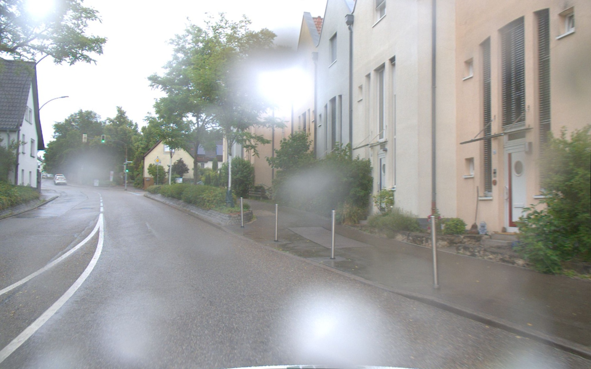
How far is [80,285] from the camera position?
301 inches

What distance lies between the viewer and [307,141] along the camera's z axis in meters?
26.3

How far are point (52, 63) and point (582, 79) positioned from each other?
1642cm

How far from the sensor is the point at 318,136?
2436 centimetres

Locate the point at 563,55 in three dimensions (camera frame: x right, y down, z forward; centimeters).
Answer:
(553, -253, 1044)

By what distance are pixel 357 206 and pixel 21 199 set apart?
1720 cm

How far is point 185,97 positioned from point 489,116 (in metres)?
15.4

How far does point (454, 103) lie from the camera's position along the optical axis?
1439 cm

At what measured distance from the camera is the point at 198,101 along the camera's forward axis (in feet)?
72.9

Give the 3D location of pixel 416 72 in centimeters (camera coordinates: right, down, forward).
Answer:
(335, -301, 1433)

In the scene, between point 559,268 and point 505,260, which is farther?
point 505,260

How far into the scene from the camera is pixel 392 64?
53.1 feet

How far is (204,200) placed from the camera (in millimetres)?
21021

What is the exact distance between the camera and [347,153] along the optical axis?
1956cm

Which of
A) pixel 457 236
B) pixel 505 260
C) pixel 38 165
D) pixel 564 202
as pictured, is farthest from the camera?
pixel 38 165

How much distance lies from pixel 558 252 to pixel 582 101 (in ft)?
11.3

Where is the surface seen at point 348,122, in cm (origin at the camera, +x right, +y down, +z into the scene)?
(194, -228, 2003)

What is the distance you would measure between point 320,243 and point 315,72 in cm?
1422

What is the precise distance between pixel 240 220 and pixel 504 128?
8848mm

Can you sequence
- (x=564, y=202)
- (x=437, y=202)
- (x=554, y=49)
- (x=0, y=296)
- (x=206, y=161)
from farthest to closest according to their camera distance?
(x=206, y=161) → (x=437, y=202) → (x=554, y=49) → (x=564, y=202) → (x=0, y=296)

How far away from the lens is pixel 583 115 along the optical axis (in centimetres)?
993

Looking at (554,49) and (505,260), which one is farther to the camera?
(554,49)
